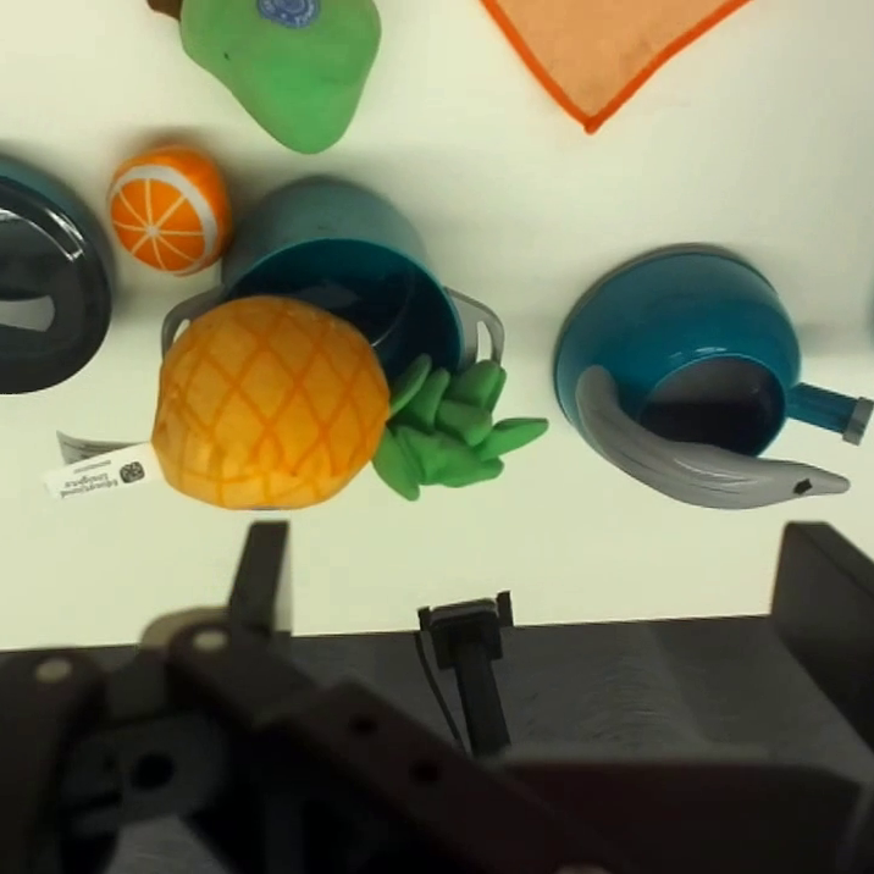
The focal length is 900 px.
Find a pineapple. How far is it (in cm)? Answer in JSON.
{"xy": [270, 419], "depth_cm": 31.9}
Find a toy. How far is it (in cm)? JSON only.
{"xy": [167, 197], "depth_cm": 38.0}
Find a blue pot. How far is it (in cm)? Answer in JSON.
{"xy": [682, 392], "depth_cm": 44.9}
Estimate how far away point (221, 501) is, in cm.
33.4
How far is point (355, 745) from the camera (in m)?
0.09
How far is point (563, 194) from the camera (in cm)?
43.9
